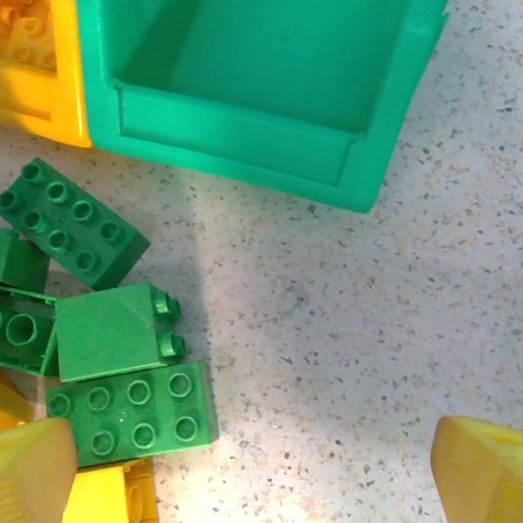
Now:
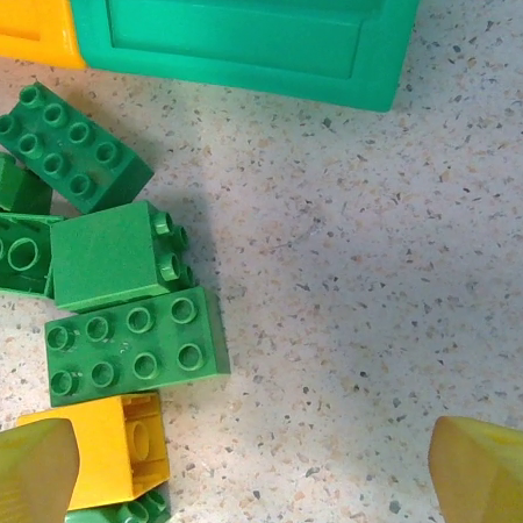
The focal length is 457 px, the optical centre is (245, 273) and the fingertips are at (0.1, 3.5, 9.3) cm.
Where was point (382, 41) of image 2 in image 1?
[367, 160]
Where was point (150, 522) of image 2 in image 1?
out of view
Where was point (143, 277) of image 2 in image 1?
[144, 354]
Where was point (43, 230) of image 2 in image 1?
[44, 302]
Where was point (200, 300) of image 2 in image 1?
[196, 375]
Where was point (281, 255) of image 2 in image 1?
[268, 329]
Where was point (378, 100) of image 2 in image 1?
[361, 205]
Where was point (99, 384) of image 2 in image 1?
[99, 452]
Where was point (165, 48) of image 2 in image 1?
[171, 141]
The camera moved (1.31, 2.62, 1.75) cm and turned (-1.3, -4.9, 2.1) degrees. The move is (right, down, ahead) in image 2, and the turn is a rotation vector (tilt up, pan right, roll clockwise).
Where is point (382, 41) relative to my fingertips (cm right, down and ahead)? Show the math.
Match in image 1: (367, 160)
Lens distortion: small
With the camera's turn undone = (367, 160) rotated by (1.3, 4.9, -2.1) degrees = (406, 140)
Shift in y = 140 − 41 = 99 px
Pixels from centre = 140 − 273 = -133 px
Depth = (focal length × move down − pixels from centre × move ahead) / shift = (457 × 2.62 − (-133) × 1.75) / 99 = (1197.34 − (-232.75)) / 99 = 1430.09 / 99 = 14.4 cm
Right of the camera = (x − centre x) × depth / focal length = (382 − 245) × 14.4 / 457 = 4.3 cm
Down from the camera = (y − centre y) × depth / focal length = (41 − 273) × 14.4 / 457 = -7.3 cm
From the fingertips = (right, down, depth) − fingertips = (4.3, -7.3, 14.4) − (0.1, 3.5, 9.3) = (4.2, -10.8, 5.1) cm
Between the fingers? no
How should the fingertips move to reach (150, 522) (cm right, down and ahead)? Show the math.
Match in image 1: out of view, so can't triangulate
Depth ≈ 15.1 cm
Right of the camera = (x − centre x) × depth / focal length = (150 − 245) × 15.1 / 457 = -3.1 cm
Down from the camera = (y − centre y) × depth / focal length = (522 − 273) × 15.1 / 457 = 8.2 cm
From the fingertips = (right, down, depth) − fingertips = (-3.1, 8.2, 15.1) − (0.1, 3.5, 9.3) = (-3.2, 4.7, 5.8) cm
Between the fingers? no
